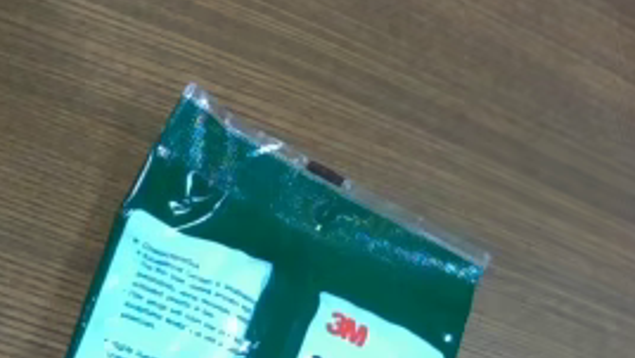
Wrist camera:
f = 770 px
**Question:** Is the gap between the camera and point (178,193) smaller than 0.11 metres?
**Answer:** no

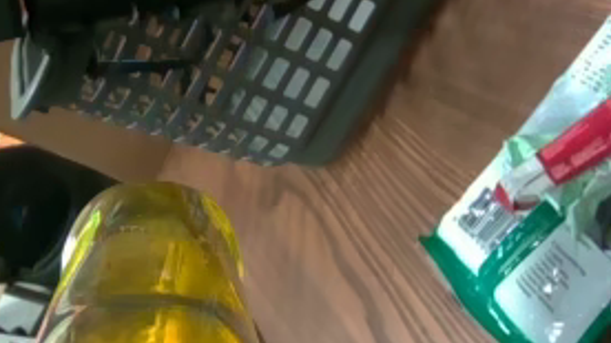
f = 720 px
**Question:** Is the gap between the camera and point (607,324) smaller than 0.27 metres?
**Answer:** no

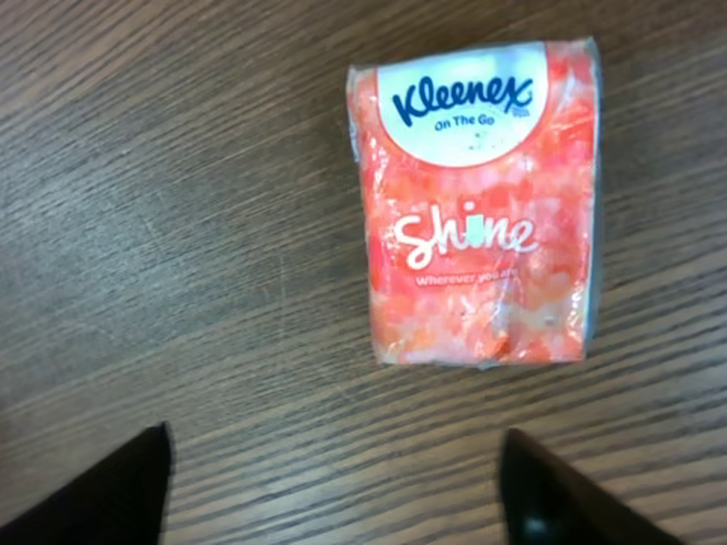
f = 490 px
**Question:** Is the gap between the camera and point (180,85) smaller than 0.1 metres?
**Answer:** no

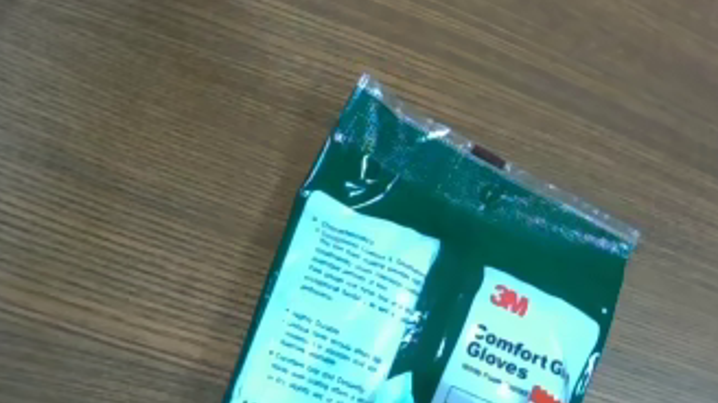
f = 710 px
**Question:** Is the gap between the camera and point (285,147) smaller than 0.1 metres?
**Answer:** no

